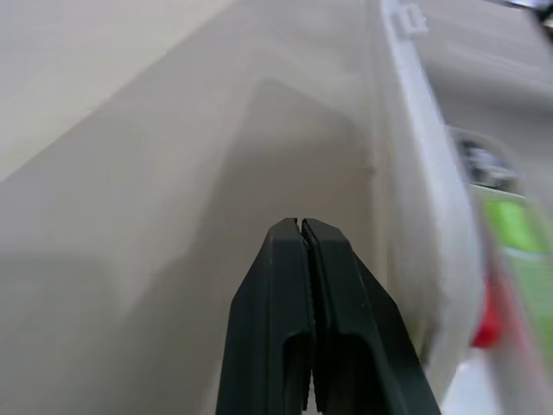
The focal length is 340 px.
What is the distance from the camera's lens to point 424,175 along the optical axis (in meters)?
0.077

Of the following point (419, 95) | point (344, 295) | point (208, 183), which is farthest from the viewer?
point (208, 183)

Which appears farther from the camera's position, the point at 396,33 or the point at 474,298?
the point at 396,33

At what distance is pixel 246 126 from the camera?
180mm

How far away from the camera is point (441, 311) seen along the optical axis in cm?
6.3

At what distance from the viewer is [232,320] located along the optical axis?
6.4 centimetres

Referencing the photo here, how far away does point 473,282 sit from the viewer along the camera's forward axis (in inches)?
2.58

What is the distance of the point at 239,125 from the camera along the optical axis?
181 mm

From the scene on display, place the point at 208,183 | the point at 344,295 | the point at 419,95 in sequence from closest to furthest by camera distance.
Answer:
the point at 344,295 → the point at 419,95 → the point at 208,183

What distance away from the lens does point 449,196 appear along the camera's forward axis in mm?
73

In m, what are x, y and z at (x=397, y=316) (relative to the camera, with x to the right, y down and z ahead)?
(0.023, 0.021, 0.065)

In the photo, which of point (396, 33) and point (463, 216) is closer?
point (463, 216)

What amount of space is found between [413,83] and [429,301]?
0.224 feet

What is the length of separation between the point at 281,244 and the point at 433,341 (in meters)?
0.035

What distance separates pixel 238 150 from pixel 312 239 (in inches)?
3.96

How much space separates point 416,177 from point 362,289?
3.3 cm

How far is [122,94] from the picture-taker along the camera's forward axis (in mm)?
184

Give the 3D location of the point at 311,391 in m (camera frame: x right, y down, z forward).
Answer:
(0.008, 0.040, 0.074)

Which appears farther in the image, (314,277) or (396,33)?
(396,33)

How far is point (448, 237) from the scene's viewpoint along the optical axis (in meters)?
0.067

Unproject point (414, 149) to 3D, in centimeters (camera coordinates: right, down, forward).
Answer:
(3.5, -1.5, 8.6)

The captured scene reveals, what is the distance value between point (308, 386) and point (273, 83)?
0.183m
